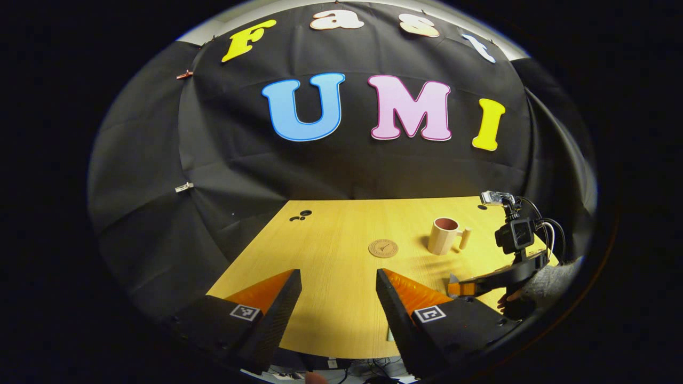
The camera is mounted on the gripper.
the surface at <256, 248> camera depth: 484 mm
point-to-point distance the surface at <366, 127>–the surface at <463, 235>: 545 mm
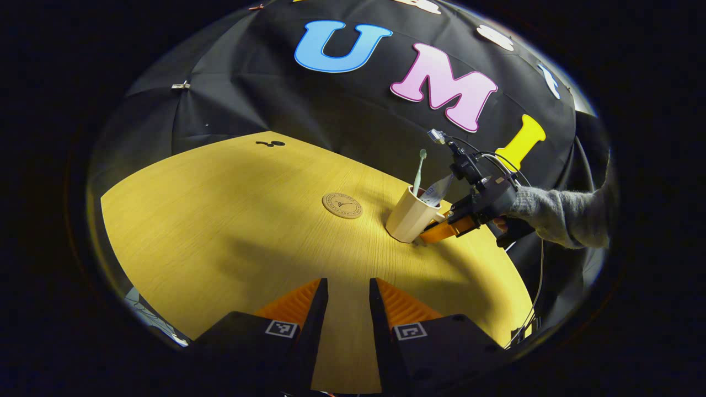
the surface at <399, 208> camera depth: 337 mm
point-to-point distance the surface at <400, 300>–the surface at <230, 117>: 827 mm
